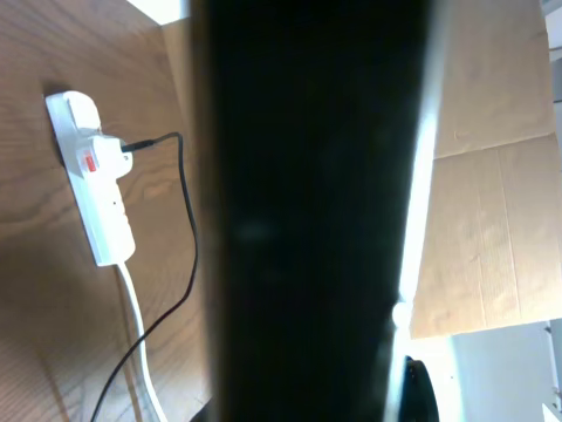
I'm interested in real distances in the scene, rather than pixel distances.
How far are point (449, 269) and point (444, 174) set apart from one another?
0.211 meters

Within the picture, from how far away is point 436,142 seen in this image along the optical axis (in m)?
0.784

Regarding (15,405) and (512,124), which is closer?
(15,405)

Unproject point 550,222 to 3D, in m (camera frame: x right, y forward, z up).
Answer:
(0.568, 0.770, -0.024)

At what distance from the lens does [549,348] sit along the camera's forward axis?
3.286 m

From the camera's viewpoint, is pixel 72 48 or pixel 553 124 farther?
pixel 553 124

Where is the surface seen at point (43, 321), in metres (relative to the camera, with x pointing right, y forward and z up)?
(-0.223, 0.366, -0.105)

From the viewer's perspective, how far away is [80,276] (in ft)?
1.403

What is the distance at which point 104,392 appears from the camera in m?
0.427

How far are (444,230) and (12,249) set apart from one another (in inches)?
29.78

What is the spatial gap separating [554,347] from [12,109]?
413.1 centimetres

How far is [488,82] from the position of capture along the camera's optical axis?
2.442ft

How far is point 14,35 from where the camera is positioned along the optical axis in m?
0.402

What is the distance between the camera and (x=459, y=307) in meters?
0.835

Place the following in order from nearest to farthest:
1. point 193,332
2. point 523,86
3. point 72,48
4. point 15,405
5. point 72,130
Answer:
point 15,405 < point 72,130 < point 72,48 < point 193,332 < point 523,86

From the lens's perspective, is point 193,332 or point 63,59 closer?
point 63,59

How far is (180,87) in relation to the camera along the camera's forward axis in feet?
2.741

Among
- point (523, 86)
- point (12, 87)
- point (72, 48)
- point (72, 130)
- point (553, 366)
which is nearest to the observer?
point (12, 87)

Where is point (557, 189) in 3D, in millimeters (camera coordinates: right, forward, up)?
(573, 756, 45)

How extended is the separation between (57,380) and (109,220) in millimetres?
175

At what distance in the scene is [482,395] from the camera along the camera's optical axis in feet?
11.240

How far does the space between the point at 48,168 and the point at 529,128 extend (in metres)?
0.832

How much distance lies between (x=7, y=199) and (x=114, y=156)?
0.115 meters
